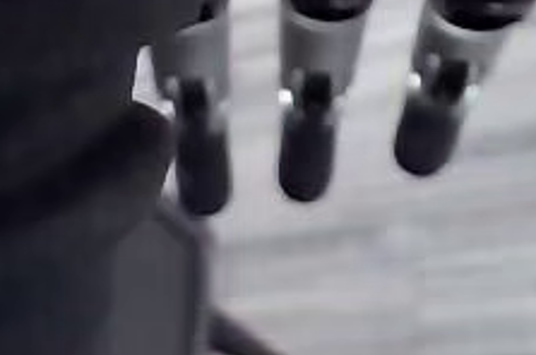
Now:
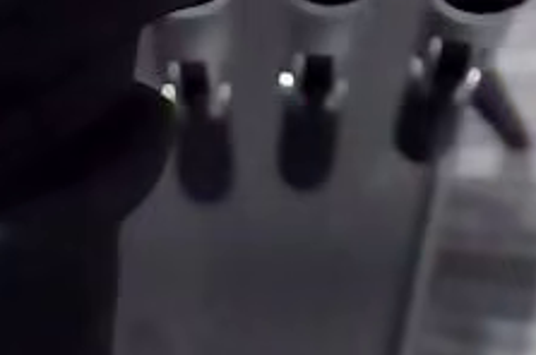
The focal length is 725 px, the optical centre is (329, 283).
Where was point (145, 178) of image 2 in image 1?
on the gripper
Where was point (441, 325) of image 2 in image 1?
out of view
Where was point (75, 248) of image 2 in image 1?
on the gripper
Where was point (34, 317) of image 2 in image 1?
on the gripper
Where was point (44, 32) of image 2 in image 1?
on the gripper
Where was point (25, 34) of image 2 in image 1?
on the gripper
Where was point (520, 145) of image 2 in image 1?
out of view
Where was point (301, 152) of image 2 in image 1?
moved
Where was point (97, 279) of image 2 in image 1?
on the gripper
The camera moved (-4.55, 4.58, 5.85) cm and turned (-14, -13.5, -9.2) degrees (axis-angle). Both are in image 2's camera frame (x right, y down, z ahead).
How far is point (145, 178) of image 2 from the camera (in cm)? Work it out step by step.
In image 1: it moves with the camera, so can't triangulate
Depth by eye ≈ 6.8 cm
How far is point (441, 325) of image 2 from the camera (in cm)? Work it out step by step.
In image 1: out of view, so can't triangulate
Depth by eye ≈ 69.3 cm
